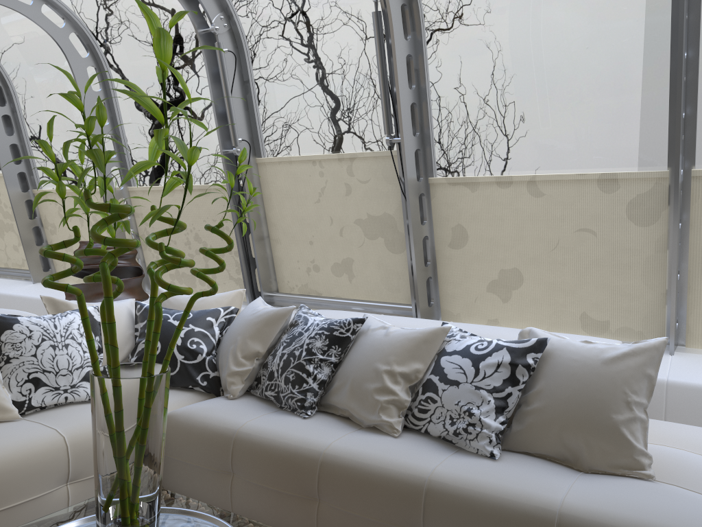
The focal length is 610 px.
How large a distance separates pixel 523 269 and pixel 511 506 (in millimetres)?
2138

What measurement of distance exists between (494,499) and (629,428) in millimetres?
596

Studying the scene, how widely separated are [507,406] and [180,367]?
1.70 m

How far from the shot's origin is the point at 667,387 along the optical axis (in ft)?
10.3

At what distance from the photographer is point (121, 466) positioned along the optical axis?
1527 millimetres

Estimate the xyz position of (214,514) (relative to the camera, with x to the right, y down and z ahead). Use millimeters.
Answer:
(-432, 791, 1920)

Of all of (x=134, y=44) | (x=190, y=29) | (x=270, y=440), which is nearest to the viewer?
(x=270, y=440)

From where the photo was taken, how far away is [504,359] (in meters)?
2.48

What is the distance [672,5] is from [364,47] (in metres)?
1.85

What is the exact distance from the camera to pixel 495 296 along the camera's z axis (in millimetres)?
4088

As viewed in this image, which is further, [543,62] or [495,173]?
[495,173]

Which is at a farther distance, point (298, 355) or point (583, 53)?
point (583, 53)

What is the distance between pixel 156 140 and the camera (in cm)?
159

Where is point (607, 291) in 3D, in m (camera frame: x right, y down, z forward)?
(1.56, 0.17, 3.69)

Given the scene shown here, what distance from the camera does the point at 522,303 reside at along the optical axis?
400 cm

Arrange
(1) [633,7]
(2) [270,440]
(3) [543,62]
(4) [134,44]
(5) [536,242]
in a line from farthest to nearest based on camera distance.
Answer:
(4) [134,44], (5) [536,242], (3) [543,62], (1) [633,7], (2) [270,440]

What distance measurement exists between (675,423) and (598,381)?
86 cm

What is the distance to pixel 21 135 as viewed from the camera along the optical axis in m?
6.38

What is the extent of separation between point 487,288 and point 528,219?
0.57 m

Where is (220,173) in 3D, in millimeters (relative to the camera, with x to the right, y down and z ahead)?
(-1101, -754, 5126)

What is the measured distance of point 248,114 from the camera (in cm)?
473

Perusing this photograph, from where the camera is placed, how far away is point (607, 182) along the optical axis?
3501 millimetres

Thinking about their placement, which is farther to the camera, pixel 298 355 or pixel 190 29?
pixel 190 29
